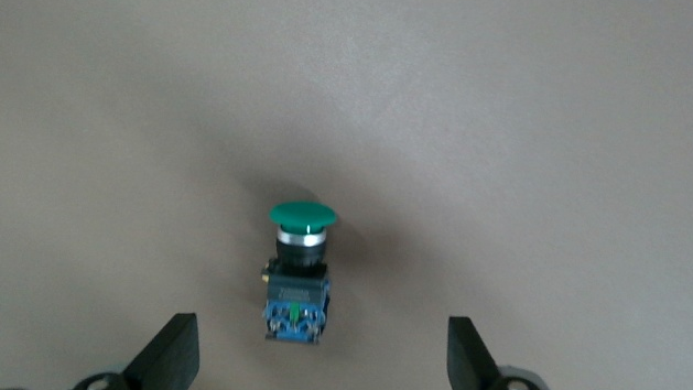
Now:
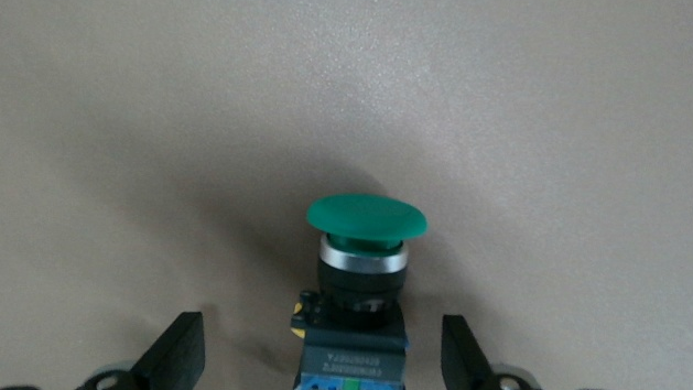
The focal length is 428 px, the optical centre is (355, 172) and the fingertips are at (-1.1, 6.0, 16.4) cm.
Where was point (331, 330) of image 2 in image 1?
[283, 276]
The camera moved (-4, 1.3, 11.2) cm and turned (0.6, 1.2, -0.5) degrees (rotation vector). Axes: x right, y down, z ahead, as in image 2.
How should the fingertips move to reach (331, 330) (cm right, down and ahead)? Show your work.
Match in image 1: (283, 276)
Lens distortion: small
Corrected for the turn = (283, 276) rotated by (-0.6, -1.2, 0.5) degrees = (273, 280)
Parallax in x = 273 - 331 = -58 px
Pixels from centre = 273 - 355 = -82 px
Depth = (focal length * move right - pixels from centre * move ahead) / parallax = (428 * (-4) - (-82) * 11.2) / (-58) = (-1712 - (-918.4)) / (-58) = -793.6 / (-58) = 13.7 cm
Right of the camera = (x - centre x) * depth / focal length = (331 - 355) * 13.7 / 428 = -0.8 cm
Down from the camera = (y - centre y) * depth / focal length = (330 - 172) * 13.7 / 428 = 5.1 cm
From the fingertips = (right, down, depth) - fingertips = (-0.8, 5.1, 13.7) - (-1.1, 6.0, 16.4) = (0.3, -0.9, -2.7) cm
Is that point where the fingertips would close? maybe
